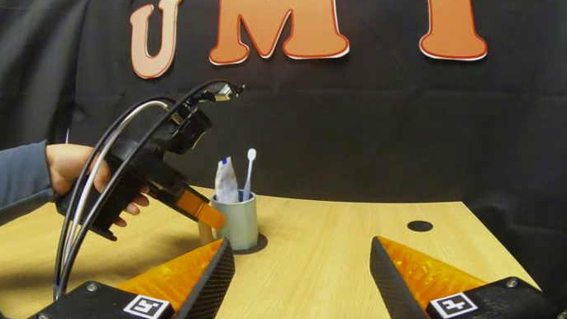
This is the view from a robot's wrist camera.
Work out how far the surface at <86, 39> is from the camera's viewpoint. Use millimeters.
737mm
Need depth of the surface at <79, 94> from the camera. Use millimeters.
796mm
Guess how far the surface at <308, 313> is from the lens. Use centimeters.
27.7cm
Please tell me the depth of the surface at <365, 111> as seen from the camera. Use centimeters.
54.3cm
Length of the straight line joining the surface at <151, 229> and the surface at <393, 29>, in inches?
26.8in
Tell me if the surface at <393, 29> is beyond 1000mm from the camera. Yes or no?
No
